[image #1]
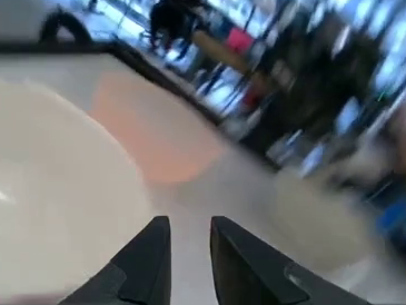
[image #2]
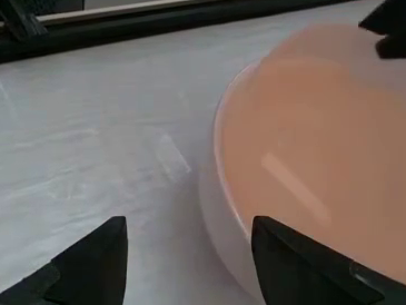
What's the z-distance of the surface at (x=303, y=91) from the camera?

Somewhere near 10.1 inches.

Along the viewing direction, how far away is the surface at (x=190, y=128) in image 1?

It's roughly 26.5 inches from the lens.

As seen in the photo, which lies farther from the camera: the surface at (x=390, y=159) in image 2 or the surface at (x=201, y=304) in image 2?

It would be the surface at (x=390, y=159) in image 2.

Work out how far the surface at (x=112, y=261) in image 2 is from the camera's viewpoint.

I'd estimate 3.2 inches.

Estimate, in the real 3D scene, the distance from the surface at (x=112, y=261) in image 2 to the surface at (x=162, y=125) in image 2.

It comes to 8.0 inches.

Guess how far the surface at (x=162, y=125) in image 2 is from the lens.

Somewhere near 11.0 inches.

